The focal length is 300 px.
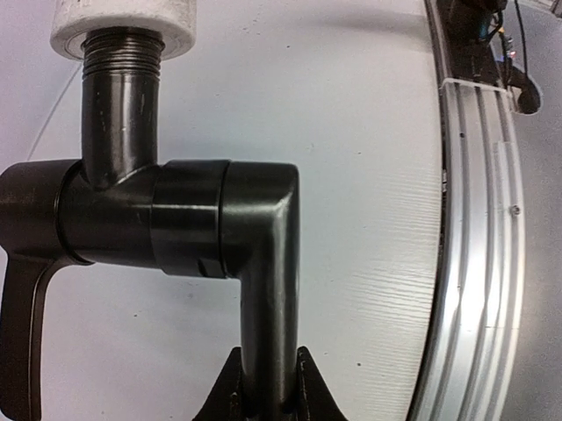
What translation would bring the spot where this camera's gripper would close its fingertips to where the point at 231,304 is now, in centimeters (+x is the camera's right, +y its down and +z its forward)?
(-4.3, 4.9, 19.7)

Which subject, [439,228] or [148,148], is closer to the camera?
[148,148]

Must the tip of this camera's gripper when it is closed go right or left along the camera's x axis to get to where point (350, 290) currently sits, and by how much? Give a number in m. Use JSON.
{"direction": "right", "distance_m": 0.074}

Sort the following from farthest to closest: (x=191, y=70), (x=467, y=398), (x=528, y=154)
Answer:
(x=191, y=70) → (x=528, y=154) → (x=467, y=398)

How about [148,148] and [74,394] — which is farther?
[74,394]

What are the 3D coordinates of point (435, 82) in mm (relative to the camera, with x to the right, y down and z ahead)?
(215, -164, 335)

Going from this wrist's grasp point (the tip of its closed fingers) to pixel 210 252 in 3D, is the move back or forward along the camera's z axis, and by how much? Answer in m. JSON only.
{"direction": "back", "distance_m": 0.036}

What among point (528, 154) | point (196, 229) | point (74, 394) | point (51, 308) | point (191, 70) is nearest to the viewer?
point (196, 229)

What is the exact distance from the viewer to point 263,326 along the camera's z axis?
0.060 m

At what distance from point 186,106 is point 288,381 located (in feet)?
1.324

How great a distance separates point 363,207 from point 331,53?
0.765 ft

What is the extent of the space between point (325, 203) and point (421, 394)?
21.7 centimetres

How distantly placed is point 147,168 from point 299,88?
13.61 inches

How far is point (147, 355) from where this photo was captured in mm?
288

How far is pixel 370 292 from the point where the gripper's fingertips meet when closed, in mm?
199

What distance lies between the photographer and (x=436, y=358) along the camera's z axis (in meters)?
0.225

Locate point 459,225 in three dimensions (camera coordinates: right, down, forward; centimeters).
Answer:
(18.9, 2.1, 26.3)

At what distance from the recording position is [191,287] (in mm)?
306

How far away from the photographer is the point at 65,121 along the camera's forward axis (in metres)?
0.473

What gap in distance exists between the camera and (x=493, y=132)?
0.284 meters

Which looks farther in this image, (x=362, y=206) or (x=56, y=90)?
(x=56, y=90)

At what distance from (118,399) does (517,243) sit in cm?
48.3

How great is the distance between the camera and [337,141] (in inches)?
13.03

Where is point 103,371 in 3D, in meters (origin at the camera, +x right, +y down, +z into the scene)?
(-0.211, 0.206, 0.290)

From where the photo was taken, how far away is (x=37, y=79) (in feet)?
1.561

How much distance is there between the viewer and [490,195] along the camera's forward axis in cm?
26.3

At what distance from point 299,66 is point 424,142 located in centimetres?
19.9
